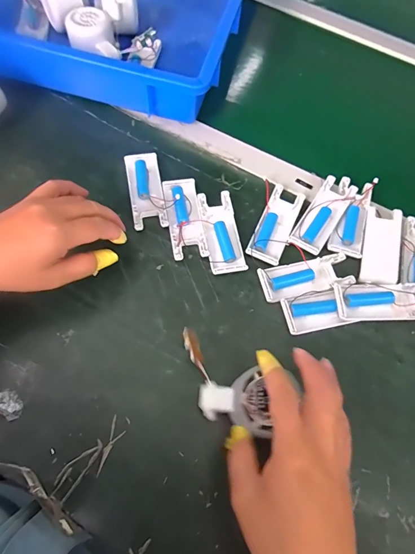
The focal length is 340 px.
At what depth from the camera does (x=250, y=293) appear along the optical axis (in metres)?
0.375

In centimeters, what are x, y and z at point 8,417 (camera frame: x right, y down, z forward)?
(-18.1, 12.8, 30.5)

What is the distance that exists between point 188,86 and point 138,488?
0.410 m

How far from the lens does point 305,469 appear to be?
8.74 inches

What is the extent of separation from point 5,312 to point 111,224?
5.66 inches

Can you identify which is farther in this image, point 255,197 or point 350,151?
point 350,151

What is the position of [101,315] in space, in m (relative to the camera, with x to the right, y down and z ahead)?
(-0.110, 0.040, 0.348)

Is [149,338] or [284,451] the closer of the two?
[284,451]

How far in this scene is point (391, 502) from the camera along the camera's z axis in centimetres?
30.4

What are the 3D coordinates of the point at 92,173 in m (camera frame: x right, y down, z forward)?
(-0.143, -0.128, 0.415)

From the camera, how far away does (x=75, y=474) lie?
0.961ft

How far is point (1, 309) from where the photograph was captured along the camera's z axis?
340 mm

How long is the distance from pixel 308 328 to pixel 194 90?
29.6 cm

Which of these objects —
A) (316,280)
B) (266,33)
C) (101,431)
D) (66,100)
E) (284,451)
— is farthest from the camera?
(266,33)

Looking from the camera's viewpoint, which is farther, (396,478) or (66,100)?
(66,100)

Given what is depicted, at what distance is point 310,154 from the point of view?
805mm

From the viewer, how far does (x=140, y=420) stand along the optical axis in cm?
31.6

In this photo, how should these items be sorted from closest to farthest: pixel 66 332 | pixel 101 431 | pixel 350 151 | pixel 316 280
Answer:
1. pixel 101 431
2. pixel 66 332
3. pixel 316 280
4. pixel 350 151

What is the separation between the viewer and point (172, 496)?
0.962 feet

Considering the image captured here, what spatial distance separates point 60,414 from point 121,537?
115 mm

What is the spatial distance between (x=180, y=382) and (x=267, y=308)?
0.121 metres

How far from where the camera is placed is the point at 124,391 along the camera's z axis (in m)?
0.324

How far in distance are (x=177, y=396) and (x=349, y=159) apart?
714 mm
